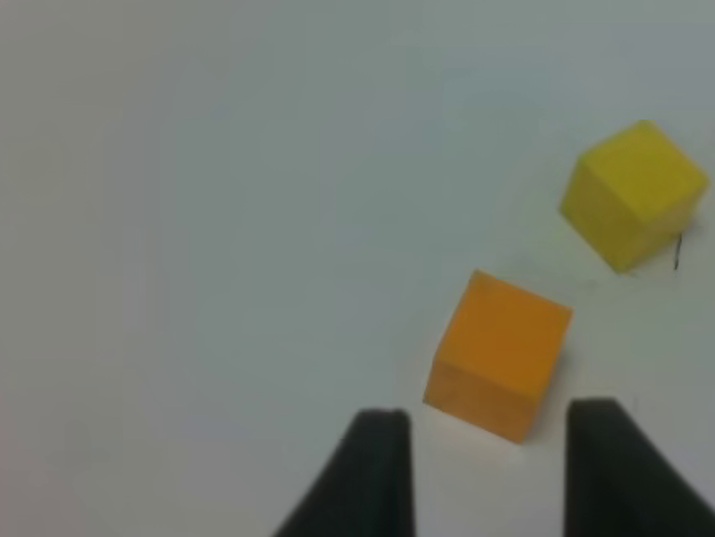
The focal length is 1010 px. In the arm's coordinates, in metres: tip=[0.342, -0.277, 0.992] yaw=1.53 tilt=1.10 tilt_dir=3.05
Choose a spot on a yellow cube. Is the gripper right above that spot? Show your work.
Yellow cube: at (631, 193)
Going straight down, the gripper lands: below the image
Gap right in the image ≈ 0.100 m
Gap up in the image ≈ 0.211 m
Image right, in the arm's axes = (cos(yaw), sin(yaw)) = (cos(1.53), sin(1.53)) = (0.041, 0.999)
Image up, in the arm's axes = (-sin(yaw), cos(yaw)) = (-0.999, 0.041)
Move = gap right × image right + gap up × image up = 0.100 × (0.041, 0.999) + 0.211 × (-0.999, 0.041) = (-0.207, 0.109) m
Goal = tip + move = (0.342, -0.277) + (-0.207, 0.109) = (0.135, -0.168) m
Distance to move = √((-0.207)² + 0.109²) = 0.234 m
Lined up (within 0.02 m)? 0.234 ≥ 0.02, so no
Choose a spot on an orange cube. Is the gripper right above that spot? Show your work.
Orange cube: at (499, 349)
Going straight down, the gripper lands: below the image
Gap right in the image ≈ 0.043 m
Gap up in the image ≈ 0.138 m
Image right, in the arm's axes = (cos(yaw), sin(yaw)) = (cos(1.53), sin(1.53)) = (0.041, 0.999)
Image up, in the arm's axes = (-sin(yaw), cos(yaw)) = (-0.999, 0.041)
Move = gap right × image right + gap up × image up = 0.043 × (0.041, 0.999) + 0.138 × (-0.999, 0.041) = (-0.136, 0.049) m
Goal = tip + move = (0.342, -0.277) + (-0.136, 0.049) = (0.206, -0.228) m
Distance to move = √((-0.136)² + 0.049²) = 0.145 m
Lined up (within 0.02 m)? 0.145 ≥ 0.02, so no
